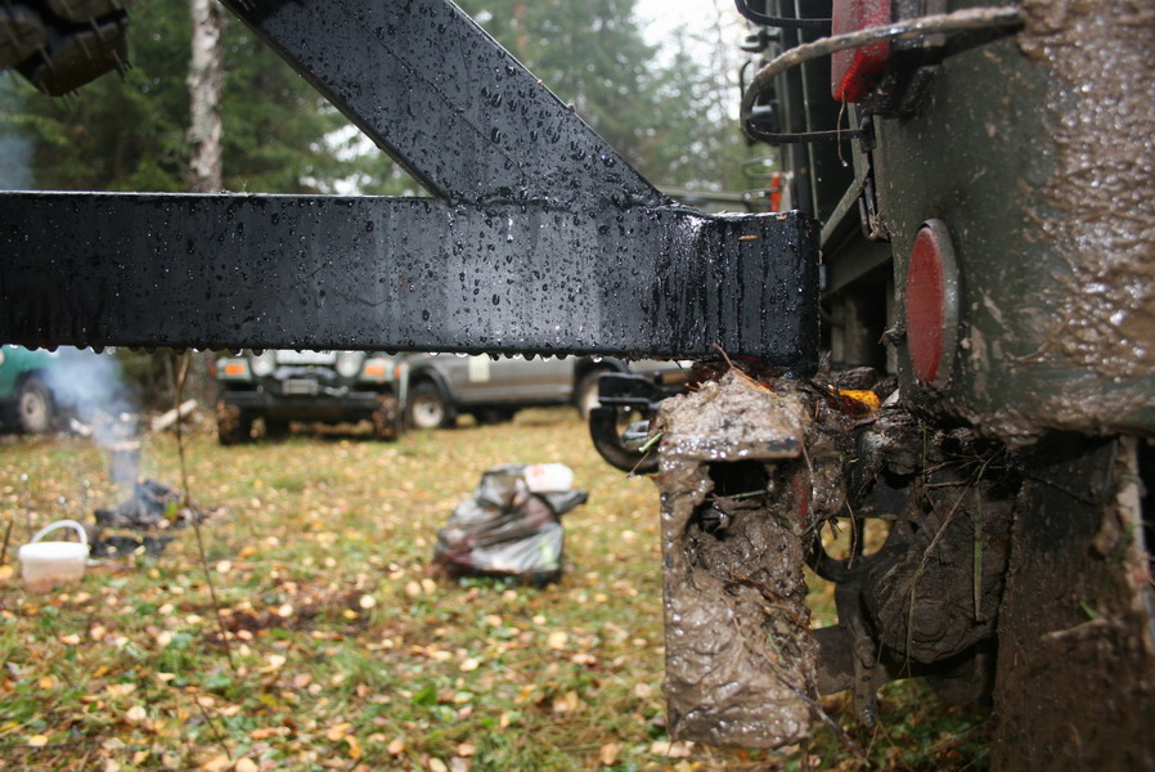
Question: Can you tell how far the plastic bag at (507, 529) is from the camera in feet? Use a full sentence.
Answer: In this image, the depth of the plastic bag at (507, 529) is roughly 14.7 feet.

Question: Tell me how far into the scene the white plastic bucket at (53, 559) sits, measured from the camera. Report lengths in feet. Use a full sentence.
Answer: The white plastic bucket at (53, 559) lies at roughly 13.4 feet from the camera.

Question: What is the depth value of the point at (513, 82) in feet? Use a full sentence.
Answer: The distance between the camera and the point at (513, 82) comes out to 7.6 feet.

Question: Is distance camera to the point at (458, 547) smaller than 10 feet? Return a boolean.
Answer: false

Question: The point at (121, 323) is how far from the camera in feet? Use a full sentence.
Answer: The estimated depth of the point at (121, 323) from the camera is 7.7 feet.

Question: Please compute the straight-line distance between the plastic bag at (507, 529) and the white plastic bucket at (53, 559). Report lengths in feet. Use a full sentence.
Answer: Measured point to point, the plastic bag at (507, 529) and the white plastic bucket at (53, 559) are 5.5 feet apart.

